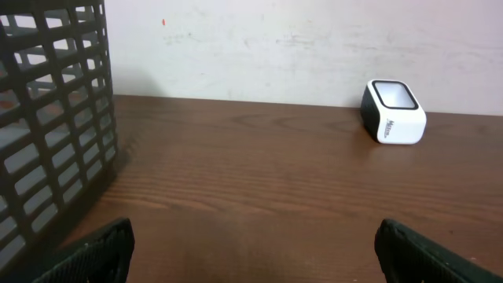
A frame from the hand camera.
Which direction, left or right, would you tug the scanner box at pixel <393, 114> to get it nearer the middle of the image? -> left
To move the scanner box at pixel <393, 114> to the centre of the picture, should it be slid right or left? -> left
